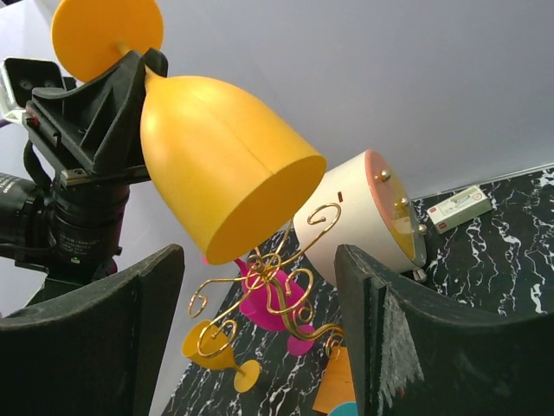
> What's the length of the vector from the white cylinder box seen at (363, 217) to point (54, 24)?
47.7 centimetres
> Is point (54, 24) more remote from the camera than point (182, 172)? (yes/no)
Yes
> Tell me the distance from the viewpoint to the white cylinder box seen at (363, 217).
56.9 centimetres
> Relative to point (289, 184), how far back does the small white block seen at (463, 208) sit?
52.3 centimetres
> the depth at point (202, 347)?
66.7 centimetres
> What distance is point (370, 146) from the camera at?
83.4 centimetres
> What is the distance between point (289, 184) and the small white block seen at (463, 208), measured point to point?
64.1 centimetres
